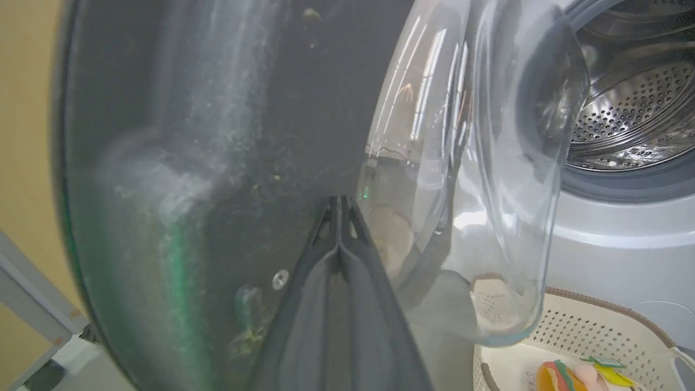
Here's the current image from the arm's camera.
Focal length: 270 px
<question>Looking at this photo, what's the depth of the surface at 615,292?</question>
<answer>47.7 cm</answer>
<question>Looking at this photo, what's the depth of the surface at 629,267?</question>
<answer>44.1 cm</answer>
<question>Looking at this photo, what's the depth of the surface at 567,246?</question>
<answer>47.3 cm</answer>
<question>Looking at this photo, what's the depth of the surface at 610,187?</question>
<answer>41.6 cm</answer>
